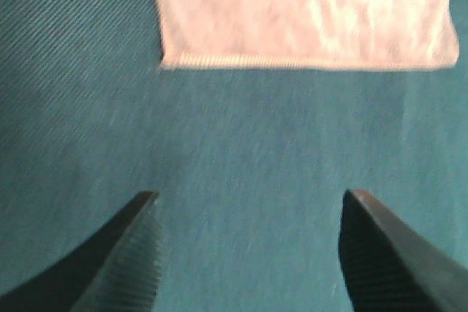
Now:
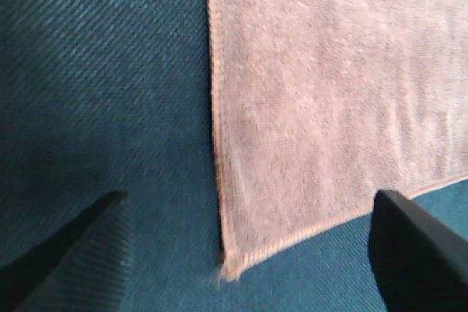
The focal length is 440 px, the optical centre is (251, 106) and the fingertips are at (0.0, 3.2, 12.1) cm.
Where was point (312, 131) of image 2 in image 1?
out of view
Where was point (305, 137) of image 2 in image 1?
out of view
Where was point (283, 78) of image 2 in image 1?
out of view
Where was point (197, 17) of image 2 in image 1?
out of view
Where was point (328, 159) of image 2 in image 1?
[252, 11]
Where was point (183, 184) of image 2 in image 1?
out of view
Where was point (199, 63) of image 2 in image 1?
out of view
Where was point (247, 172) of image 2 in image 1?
[180, 0]
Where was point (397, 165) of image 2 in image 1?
[318, 35]
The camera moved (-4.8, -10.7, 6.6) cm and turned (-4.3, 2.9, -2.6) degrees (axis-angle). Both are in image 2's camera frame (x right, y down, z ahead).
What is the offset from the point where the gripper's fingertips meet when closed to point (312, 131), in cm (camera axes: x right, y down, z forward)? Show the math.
Match in image 1: out of view, so can't triangulate
Estimated depth ≈ 20.3 cm
Right of the camera = (x − centre x) × depth ÷ focal length = (312 − 251) × 20.3 ÷ 440 = 2.8 cm
Down from the camera = (y − centre y) × depth ÷ focal length = (131 − 106) × 20.3 ÷ 440 = 1.2 cm
Offset = (right, down, depth) − fingertips = (2.8, 1.2, 20.3) − (0.0, 3.2, 12.1) = (2.8, -2.0, 8.2) cm
Between the fingers? no
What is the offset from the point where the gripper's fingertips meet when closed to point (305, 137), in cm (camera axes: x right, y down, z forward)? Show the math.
Match in image 1: out of view, so can't triangulate
Estimated depth ≈ 20.0 cm
Right of the camera = (x − centre x) × depth ÷ focal length = (305 − 251) × 20.0 ÷ 440 = 2.5 cm
Down from the camera = (y − centre y) × depth ÷ focal length = (137 − 106) × 20.0 ÷ 440 = 1.4 cm
Offset = (right, down, depth) − fingertips = (2.5, 1.4, 20.0) − (0.0, 3.2, 12.1) = (2.5, -1.8, 7.9) cm
Between the fingers? no
